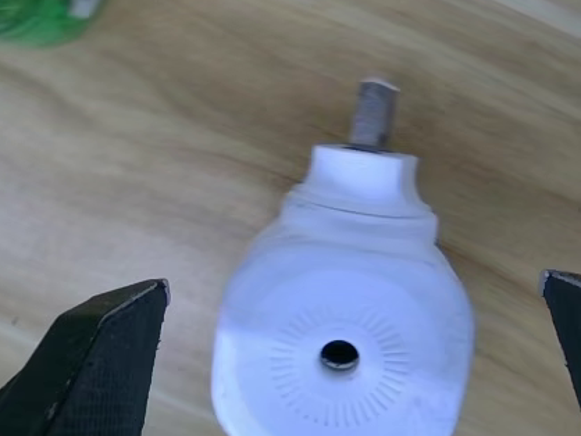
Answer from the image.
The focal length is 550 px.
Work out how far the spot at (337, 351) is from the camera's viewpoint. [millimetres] 103 mm
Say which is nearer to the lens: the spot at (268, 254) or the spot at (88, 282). the spot at (268, 254)
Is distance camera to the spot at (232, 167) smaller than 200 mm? yes
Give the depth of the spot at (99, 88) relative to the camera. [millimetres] 148 mm
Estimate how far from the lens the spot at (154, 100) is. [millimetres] 147 mm
